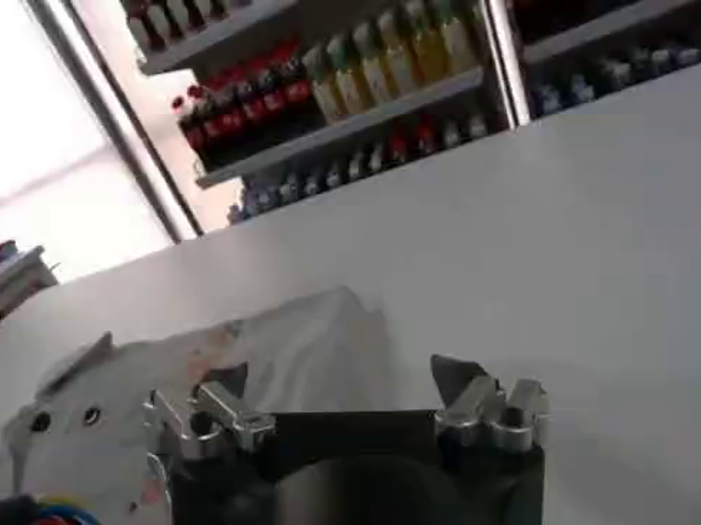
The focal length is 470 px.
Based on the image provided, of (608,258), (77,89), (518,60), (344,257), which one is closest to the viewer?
(608,258)

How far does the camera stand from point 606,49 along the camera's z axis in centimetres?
130.2

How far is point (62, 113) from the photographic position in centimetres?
215.9

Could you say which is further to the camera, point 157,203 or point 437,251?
point 157,203

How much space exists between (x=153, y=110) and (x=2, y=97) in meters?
0.785

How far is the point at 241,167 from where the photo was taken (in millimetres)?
1426

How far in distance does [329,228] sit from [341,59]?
2.990 feet

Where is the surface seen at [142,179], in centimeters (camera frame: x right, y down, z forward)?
(-99.9, -39.9, 222.2)

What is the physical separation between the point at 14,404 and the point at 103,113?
2.007 metres

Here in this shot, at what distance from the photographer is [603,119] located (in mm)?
464

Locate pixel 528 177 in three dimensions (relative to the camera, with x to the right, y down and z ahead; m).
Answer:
(0.155, -0.074, 0.421)

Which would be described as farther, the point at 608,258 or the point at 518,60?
the point at 518,60

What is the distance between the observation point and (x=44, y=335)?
58.5cm

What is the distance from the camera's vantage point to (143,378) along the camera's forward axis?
14.38 inches

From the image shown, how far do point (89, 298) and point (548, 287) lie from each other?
59.8 centimetres

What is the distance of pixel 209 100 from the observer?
4.524 feet

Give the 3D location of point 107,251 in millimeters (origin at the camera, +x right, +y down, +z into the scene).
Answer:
(-1334, -59, 2530)

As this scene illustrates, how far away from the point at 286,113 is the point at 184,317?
3.367 feet

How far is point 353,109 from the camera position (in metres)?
1.303

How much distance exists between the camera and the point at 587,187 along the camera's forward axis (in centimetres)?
36.9

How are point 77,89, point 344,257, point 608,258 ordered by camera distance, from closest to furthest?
point 608,258, point 344,257, point 77,89

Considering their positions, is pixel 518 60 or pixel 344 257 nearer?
pixel 344 257

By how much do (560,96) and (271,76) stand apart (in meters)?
0.769
